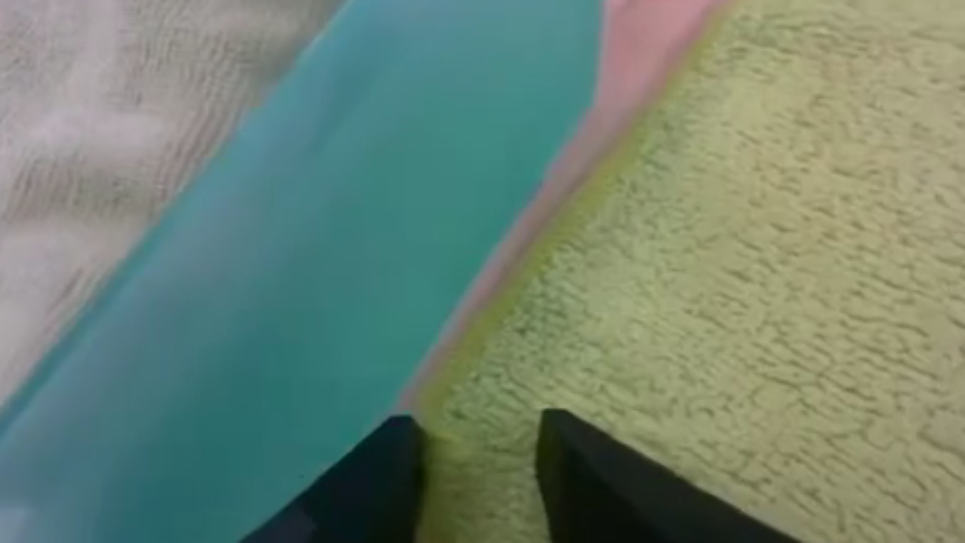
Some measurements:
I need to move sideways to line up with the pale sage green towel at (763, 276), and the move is 2 in to the right.
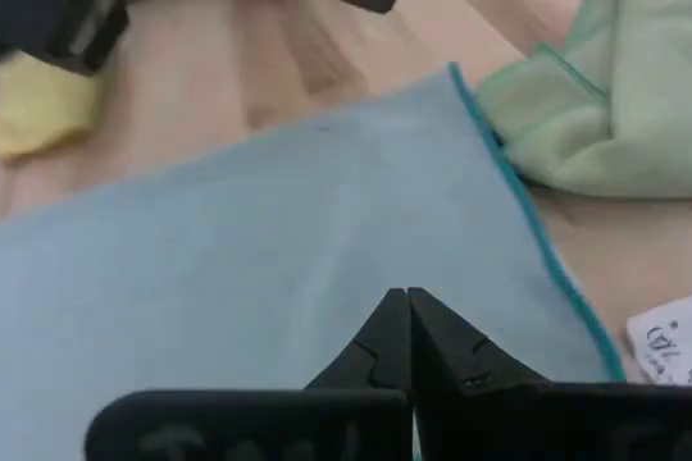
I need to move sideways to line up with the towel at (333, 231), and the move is 1 in to the left.
